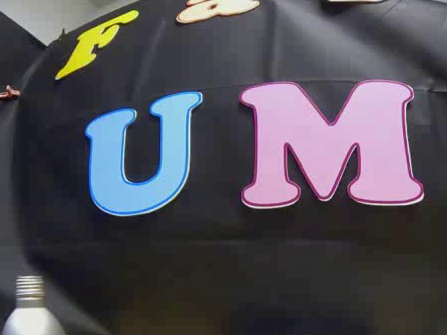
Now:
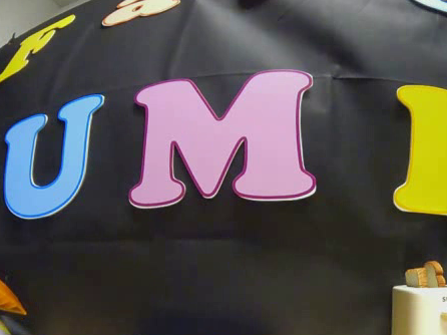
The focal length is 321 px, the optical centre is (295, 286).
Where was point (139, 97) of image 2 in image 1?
[244, 98]
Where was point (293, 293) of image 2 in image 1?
[399, 291]
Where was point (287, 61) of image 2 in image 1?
[385, 72]
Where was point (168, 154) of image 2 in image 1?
[281, 156]
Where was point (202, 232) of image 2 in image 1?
[311, 232]
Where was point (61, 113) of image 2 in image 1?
[154, 109]
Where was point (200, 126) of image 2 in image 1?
[312, 131]
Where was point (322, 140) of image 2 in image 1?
[426, 150]
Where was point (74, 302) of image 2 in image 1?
[171, 300]
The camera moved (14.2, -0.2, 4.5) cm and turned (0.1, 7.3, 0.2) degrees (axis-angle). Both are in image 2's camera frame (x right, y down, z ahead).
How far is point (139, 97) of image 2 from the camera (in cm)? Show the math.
In image 1: (244, 98)
Lens distortion: too large to triangulate
Depth by eye: about 50.6 cm
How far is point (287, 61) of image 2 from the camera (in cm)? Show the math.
In image 1: (385, 72)
Lens distortion: too large to triangulate
Depth by eye: about 50.8 cm
